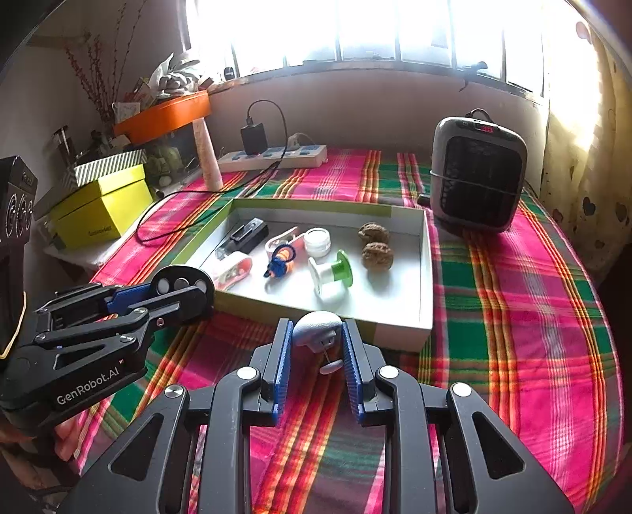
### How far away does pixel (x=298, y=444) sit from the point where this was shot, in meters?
0.13

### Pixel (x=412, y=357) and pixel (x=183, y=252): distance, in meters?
0.24

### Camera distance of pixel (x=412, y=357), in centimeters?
16

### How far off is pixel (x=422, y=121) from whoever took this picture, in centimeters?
45

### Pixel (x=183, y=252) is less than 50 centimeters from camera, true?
Yes.

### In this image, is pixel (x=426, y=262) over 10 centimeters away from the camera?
Yes.

